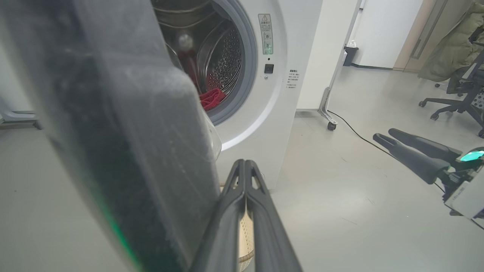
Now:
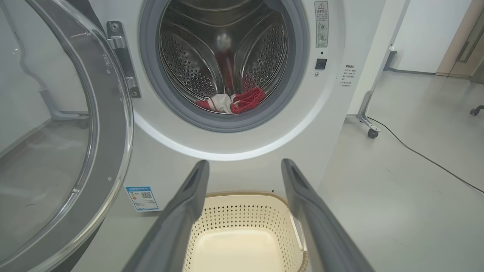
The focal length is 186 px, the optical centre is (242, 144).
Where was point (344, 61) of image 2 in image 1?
[288, 66]
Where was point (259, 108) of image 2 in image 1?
[217, 108]
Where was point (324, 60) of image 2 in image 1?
[272, 65]
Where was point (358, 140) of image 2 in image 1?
[318, 132]
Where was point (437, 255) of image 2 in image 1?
[381, 230]
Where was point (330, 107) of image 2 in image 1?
[280, 106]
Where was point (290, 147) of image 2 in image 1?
[247, 144]
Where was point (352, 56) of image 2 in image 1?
[294, 62]
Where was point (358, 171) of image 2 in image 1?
[317, 161]
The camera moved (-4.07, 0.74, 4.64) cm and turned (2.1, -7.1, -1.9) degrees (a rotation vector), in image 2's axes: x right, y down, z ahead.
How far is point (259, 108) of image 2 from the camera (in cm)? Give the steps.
In image 1: (217, 108)
Lens distortion: small
Corrected for the turn = (217, 108) rotated by (-2.1, 7.1, 1.9) degrees = (241, 115)
Parallax in x = 241 - 259 = -18 px
Pixels from centre = 241 - 242 = -1 px
Depth = (focal length · move right - pixels from centre · move ahead) / parallax = (186 · (-4.07) - (-1) · 4.64) / (-18) = (-757.02 - (-4.64)) / (-18) = -752.38 / (-18) = 41.8 cm
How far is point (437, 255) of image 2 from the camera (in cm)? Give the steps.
In image 1: (381, 230)
Lens distortion: too large to triangulate
Depth ≈ 59.3 cm
